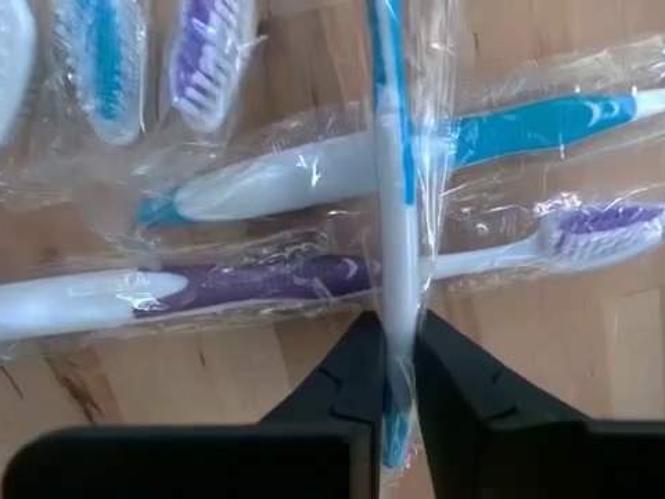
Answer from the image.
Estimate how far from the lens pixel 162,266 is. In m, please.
approximately 0.098 m

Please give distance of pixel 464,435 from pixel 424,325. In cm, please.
approximately 3.2 cm

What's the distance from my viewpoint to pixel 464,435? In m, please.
approximately 0.062 m

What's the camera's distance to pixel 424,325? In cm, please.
approximately 9.3 cm

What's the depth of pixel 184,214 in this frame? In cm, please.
approximately 9.5 cm

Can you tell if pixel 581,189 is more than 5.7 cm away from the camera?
yes

